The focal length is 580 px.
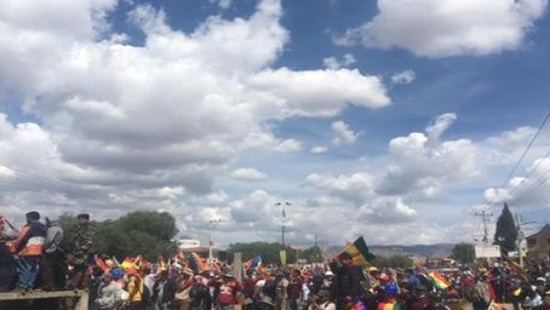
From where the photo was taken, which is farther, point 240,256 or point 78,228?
point 240,256

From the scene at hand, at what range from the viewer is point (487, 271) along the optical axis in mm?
28712

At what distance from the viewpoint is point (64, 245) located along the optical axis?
11.1 metres

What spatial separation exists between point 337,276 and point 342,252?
2.76ft

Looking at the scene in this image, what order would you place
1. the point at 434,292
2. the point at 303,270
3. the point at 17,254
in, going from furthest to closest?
the point at 303,270, the point at 434,292, the point at 17,254

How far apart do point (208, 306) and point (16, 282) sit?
28.4 ft

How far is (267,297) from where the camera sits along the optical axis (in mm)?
16548

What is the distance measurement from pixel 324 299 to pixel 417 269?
41.9ft

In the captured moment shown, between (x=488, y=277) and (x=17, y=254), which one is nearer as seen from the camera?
(x=17, y=254)

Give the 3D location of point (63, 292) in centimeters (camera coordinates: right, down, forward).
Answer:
(-380, 247, 1037)

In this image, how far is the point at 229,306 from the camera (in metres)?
15.5

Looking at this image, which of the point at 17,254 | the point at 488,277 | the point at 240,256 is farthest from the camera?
the point at 488,277

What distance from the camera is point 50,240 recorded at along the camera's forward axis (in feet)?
34.7

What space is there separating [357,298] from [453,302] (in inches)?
165

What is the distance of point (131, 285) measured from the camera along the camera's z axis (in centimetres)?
1490

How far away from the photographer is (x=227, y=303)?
15577 mm

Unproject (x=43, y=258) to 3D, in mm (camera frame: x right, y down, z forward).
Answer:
(-4260, 1902, 10595)

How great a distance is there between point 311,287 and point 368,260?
332 inches

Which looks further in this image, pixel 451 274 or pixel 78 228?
pixel 451 274

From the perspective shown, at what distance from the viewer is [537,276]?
82.6ft

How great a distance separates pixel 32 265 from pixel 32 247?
35 centimetres

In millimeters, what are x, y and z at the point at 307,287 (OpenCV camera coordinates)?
(1200, 4965, 21768)

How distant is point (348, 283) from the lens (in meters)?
11.9
